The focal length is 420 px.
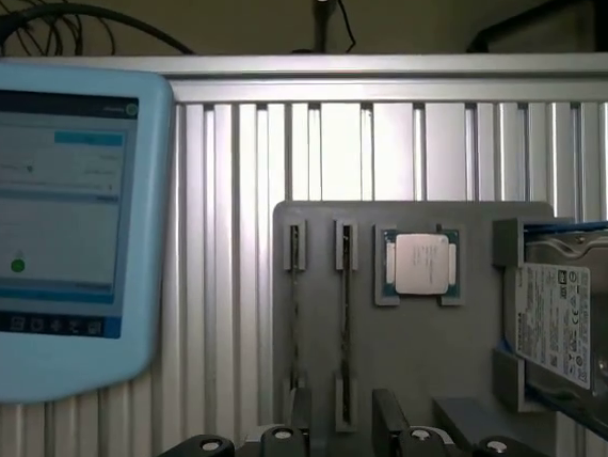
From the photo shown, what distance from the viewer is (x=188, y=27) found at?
1.250 m

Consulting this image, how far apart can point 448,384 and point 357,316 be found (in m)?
0.083

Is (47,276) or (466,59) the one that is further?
(466,59)

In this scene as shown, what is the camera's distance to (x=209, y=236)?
318mm

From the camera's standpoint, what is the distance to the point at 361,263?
0.306 metres

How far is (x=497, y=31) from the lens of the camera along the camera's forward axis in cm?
114.3

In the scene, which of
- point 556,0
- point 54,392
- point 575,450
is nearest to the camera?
point 54,392

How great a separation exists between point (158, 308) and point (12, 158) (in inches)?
5.64

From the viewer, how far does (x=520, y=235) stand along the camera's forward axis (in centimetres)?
26.8

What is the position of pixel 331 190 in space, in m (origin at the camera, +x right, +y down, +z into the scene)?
(0.021, -0.028, 0.317)

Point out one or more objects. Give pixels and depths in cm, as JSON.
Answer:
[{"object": "hard drive", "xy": [582, 324], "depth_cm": 21.0}, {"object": "grey fixture tray", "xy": [417, 356], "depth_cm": 30.2}, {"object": "blue teach pendant", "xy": [56, 227], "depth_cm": 28.7}, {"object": "CPU", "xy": [419, 264], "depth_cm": 29.3}]

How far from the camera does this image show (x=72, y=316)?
0.280m

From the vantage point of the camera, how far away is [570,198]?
0.316 meters

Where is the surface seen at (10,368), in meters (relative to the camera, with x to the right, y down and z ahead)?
(-0.194, 0.093, 0.273)

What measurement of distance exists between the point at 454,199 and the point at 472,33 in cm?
110.4

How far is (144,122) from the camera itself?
0.289 m

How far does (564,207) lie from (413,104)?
0.139 m

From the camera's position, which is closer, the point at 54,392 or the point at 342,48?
the point at 54,392
